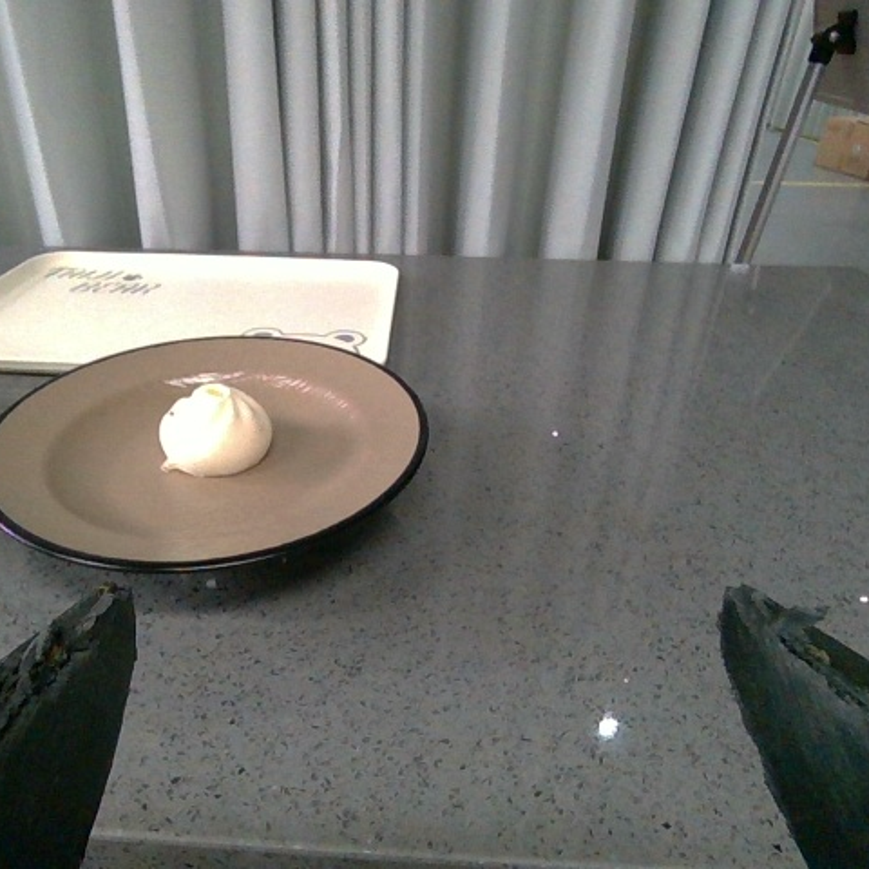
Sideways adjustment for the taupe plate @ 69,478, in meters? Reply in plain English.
For the fingers to line up with the taupe plate @ 69,478, the hand should shift 0.151 m to the left.
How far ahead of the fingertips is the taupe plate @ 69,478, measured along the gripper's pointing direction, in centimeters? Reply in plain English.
The gripper's remaining advance to be level with the taupe plate @ 69,478 is 22.7 cm.
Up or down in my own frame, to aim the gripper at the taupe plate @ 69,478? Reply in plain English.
In gripper coordinates, pointing straight at the taupe plate @ 69,478 requires the gripper to move down.
